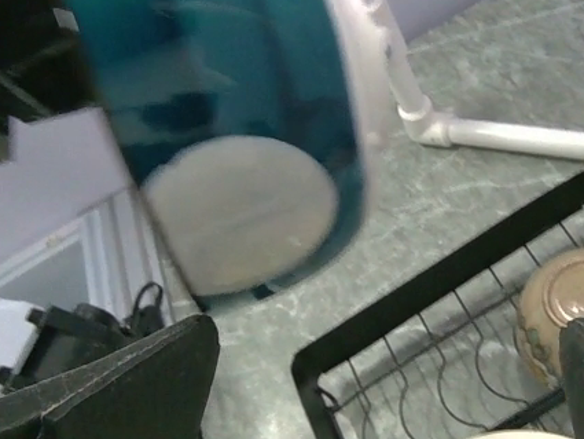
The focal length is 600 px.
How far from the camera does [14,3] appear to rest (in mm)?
178

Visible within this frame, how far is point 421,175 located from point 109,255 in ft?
1.234

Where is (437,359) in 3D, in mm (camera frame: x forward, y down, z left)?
(483, 118, -122)

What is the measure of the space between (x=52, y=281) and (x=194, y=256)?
0.692 m

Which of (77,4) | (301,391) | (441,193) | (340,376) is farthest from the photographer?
(441,193)

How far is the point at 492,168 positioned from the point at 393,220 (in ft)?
0.362

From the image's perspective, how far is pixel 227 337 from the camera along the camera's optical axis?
1.972 ft

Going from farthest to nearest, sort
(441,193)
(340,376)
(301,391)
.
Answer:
(441,193) > (340,376) > (301,391)

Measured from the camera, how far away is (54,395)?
0.326 ft

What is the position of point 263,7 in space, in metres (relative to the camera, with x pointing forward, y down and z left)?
(0.122, -0.041, 0.005)

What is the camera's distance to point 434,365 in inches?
18.98

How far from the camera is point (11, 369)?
0.468m

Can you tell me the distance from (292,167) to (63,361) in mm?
415

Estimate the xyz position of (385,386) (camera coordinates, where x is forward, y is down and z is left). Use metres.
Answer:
(0.494, 0.141, -0.079)

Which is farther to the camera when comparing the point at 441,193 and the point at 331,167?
the point at 441,193

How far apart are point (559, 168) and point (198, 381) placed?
481 millimetres

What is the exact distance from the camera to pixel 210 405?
56.6 cm

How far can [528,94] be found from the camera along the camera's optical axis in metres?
0.593

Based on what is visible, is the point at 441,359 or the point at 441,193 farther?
the point at 441,193

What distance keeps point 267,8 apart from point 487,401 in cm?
40.4

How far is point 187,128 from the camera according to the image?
11.8 centimetres

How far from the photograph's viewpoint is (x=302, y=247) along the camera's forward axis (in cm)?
13.3

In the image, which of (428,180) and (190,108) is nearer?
(190,108)
